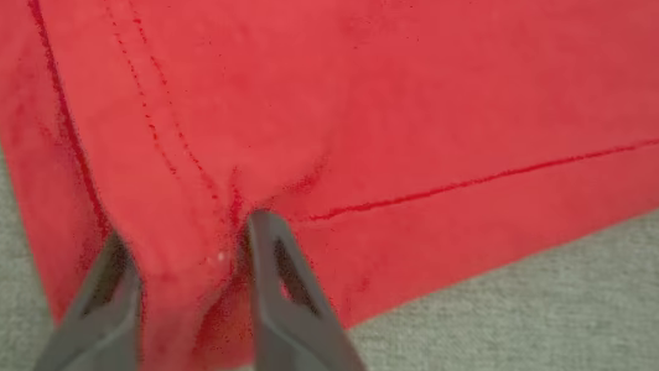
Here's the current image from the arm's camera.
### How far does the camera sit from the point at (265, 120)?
11 centimetres

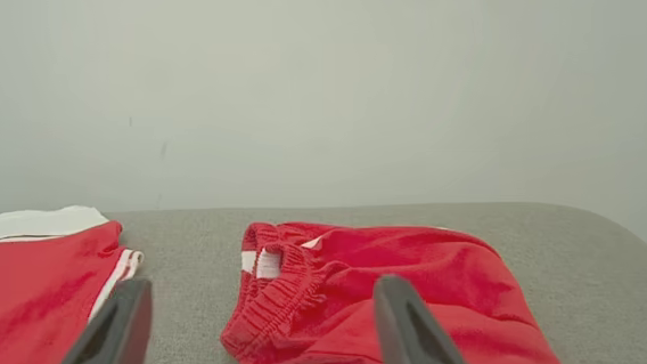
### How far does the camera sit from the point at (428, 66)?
62 centimetres

